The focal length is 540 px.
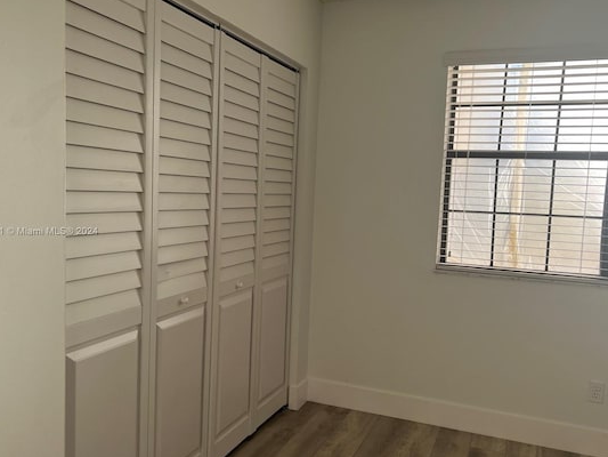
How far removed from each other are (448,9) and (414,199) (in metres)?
1.05

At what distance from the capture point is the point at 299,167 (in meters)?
3.15

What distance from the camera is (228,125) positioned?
2445 mm

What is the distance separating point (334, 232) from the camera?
3299mm

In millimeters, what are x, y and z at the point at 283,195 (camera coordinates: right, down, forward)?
(-114, -181, 3044)

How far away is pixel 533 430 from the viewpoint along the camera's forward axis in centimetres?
292

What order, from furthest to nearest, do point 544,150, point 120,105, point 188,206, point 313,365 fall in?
1. point 313,365
2. point 544,150
3. point 188,206
4. point 120,105

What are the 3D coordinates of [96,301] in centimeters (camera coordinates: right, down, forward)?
(-67, 23, 178)

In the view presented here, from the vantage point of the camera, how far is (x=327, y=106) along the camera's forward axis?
3264 mm

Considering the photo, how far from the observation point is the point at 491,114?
294 cm

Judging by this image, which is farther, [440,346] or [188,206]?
[440,346]

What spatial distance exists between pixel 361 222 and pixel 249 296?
862 millimetres

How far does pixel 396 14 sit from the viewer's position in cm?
308

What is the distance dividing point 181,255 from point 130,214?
1.16 ft

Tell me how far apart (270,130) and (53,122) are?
1535 mm

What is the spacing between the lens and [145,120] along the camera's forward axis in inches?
75.6

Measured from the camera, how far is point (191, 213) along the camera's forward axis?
7.32 ft

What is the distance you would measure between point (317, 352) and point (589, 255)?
1.64 meters

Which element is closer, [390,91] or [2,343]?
[2,343]

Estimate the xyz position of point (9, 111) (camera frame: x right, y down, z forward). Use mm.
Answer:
(-687, -273, 1290)

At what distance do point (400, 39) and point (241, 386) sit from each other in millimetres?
2081

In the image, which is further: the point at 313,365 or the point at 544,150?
the point at 313,365

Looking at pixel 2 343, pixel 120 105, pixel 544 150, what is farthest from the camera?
pixel 544 150
